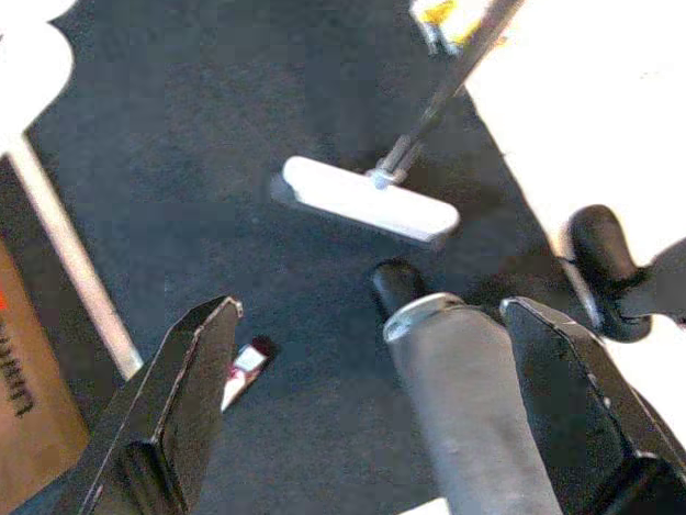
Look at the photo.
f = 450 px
pixel of the sweeper: <361, 200>
